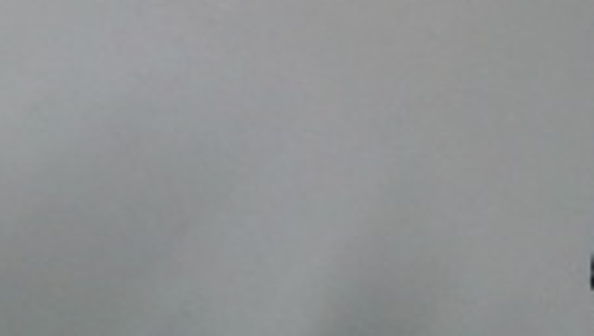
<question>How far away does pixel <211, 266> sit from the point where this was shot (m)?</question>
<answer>0.157</answer>
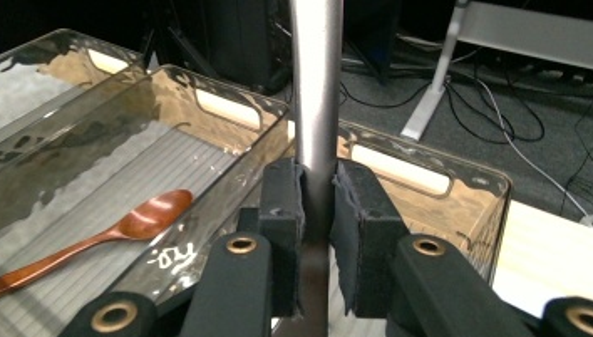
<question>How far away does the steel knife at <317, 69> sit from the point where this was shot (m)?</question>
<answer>0.080</answer>
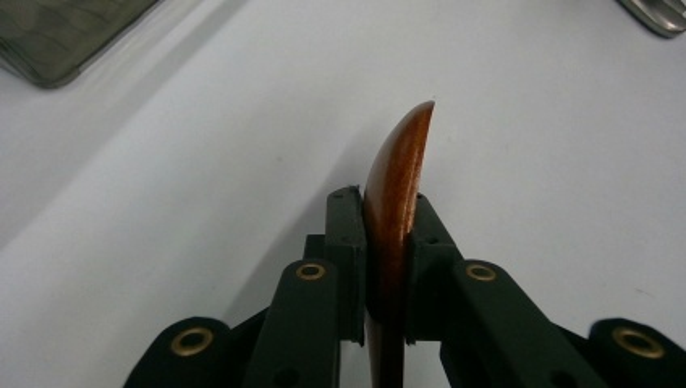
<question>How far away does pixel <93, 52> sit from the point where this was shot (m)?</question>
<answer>0.141</answer>
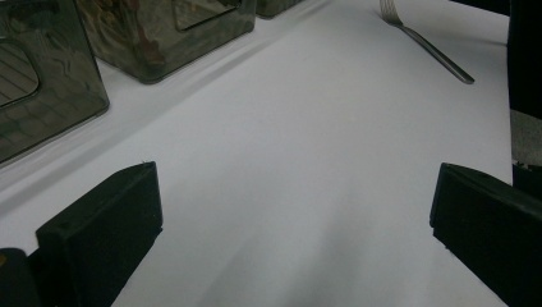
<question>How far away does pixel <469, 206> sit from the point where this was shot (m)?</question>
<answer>0.071</answer>
